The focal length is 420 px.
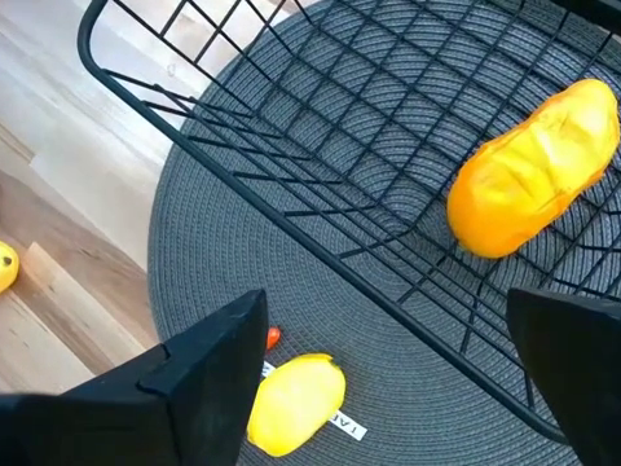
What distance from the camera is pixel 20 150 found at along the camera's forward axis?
38.3cm

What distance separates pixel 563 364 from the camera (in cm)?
7.8

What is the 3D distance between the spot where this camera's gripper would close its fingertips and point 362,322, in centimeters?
17.7

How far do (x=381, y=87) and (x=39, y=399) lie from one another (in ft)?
0.938

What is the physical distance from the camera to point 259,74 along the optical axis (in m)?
0.320

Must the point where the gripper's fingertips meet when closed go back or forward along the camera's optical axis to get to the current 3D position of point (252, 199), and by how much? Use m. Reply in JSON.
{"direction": "forward", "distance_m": 0.065}

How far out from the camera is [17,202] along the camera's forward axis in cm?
37.8

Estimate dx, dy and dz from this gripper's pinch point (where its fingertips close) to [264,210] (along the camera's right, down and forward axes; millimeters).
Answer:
(-39, -28, 63)

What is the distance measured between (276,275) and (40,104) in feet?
0.861

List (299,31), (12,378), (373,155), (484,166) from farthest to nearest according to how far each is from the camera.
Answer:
(12,378)
(299,31)
(373,155)
(484,166)

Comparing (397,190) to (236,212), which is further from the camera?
(236,212)

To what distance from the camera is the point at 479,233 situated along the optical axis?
0.717 ft

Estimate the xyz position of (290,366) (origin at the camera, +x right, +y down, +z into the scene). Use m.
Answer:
(-0.011, 0.080, 0.254)

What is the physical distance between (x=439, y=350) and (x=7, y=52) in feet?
1.481

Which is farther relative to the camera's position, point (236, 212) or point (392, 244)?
point (236, 212)

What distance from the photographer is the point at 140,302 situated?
332mm

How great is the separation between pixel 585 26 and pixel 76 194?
39.5 centimetres

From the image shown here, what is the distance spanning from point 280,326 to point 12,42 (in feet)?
1.162

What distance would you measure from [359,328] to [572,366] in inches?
8.20

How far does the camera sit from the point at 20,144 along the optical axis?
383 millimetres

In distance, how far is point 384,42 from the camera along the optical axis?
29.4 centimetres

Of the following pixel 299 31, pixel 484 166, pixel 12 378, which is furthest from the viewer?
pixel 12 378

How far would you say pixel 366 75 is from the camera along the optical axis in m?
0.295

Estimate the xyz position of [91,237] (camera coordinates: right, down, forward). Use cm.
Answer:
(-17.4, 0.4, 35.2)

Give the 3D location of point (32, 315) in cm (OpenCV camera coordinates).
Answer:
(-22.4, 6.7, 36.1)

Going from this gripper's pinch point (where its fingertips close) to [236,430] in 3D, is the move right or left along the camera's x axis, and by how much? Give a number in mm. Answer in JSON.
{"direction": "left", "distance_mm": 36}
